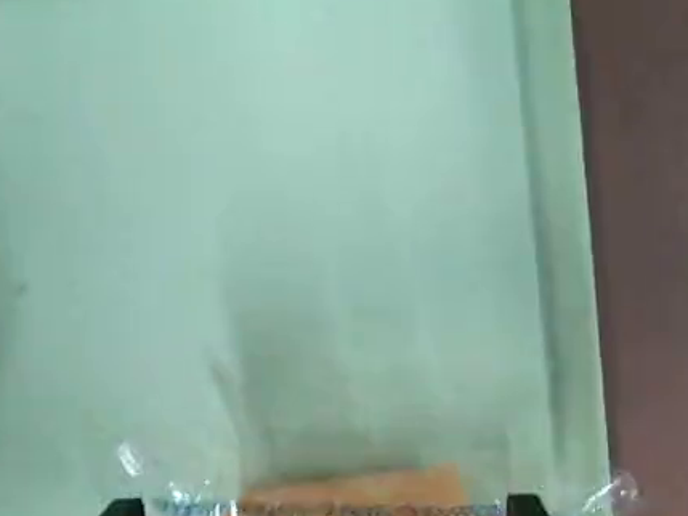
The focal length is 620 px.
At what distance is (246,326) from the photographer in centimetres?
18.6

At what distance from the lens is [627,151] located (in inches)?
7.19

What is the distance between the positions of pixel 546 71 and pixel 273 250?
9.3 centimetres

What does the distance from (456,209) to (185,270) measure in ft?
0.269

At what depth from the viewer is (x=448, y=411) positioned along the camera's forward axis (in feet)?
0.613

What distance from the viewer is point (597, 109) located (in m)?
0.182

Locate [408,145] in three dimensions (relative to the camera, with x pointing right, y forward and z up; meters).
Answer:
(0.019, 0.181, 0.033)

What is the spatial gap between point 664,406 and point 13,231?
20.5cm

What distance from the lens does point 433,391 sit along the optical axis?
7.34 inches

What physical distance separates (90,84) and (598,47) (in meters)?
0.148

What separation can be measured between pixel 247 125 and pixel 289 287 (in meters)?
0.048

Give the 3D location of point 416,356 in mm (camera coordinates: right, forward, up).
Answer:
(22, 186, -30)

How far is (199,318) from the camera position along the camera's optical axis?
0.186 m

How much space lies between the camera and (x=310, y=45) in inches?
7.08

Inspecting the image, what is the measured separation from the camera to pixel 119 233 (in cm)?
18.5

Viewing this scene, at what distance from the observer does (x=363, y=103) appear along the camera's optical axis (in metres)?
0.181

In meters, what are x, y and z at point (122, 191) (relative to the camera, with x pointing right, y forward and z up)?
(-0.065, 0.185, 0.019)

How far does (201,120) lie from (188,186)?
0.019 metres
